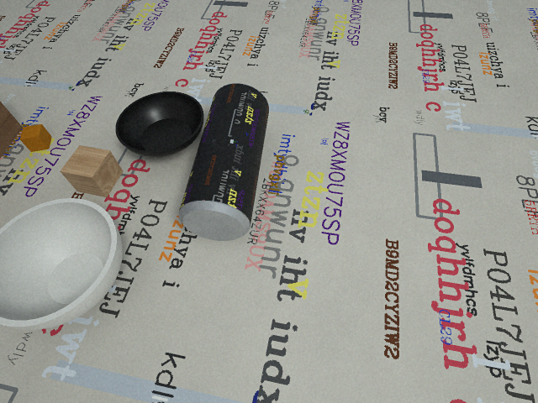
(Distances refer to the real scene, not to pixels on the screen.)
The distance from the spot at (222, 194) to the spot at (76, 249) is 13.1 centimetres.
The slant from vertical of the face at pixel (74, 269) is 90 degrees.
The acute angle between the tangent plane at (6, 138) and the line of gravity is 0 degrees.
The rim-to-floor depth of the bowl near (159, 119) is 2.0 centimetres.
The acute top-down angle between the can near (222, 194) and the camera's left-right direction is 84 degrees.
